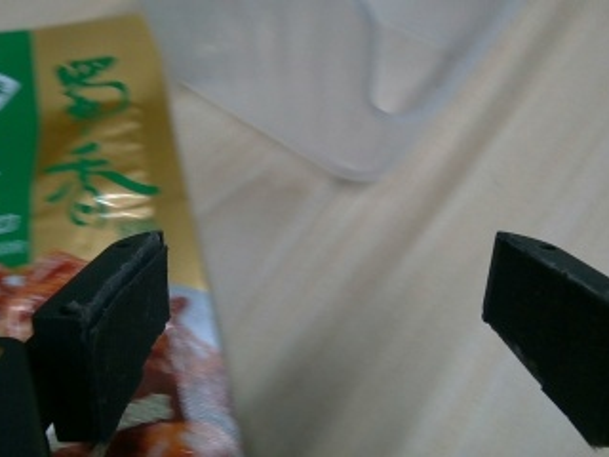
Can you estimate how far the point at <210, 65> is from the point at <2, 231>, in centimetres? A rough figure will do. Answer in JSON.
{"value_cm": 12}

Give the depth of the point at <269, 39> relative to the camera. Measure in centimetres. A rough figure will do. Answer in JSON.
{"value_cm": 19}

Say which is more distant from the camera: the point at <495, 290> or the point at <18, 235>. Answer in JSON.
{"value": "point at <18, 235>"}

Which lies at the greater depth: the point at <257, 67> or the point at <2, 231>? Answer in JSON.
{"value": "point at <257, 67>"}

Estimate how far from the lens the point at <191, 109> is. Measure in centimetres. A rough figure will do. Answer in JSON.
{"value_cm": 20}

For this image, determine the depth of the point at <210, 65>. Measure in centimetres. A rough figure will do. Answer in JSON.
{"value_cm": 20}

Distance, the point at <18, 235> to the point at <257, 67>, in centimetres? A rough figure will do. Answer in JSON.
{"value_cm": 12}

